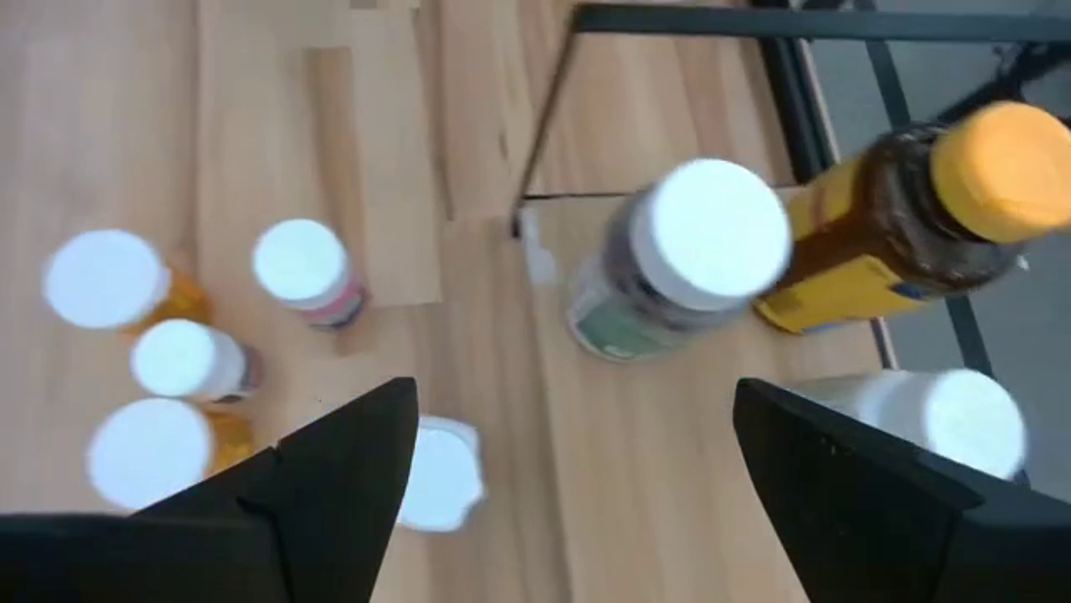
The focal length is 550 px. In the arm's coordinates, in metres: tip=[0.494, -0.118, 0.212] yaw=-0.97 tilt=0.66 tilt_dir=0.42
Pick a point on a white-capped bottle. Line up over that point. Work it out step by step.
White-capped bottle: pixel (696, 245)
Going straight down, the gripper lands at: (501, 442)
Offset right in the image ≈ 0.050 m
Offset up in the image ≈ 0.057 m
Image right, in the arm's axes = (cos(yaw), sin(yaw)) = (cos(-0.97), sin(-0.97)) = (0.565, -0.825)
Image up, in the arm's axes = (-sin(yaw), cos(yaw)) = (0.825, 0.565)
Move = offset right × image right + offset up × image up = 0.050 × (0.565, -0.825) + 0.057 × (0.825, 0.565) = (0.075, -0.009) m
Goal = tip + move = (0.494, -0.118) + (0.075, -0.009) = (0.569, -0.127) m
Length of the move = √(0.075² + (-0.009)²) = 0.076 m
Lined up before moving (within 0.02 m)? 0.076 ≥ 0.02, so no
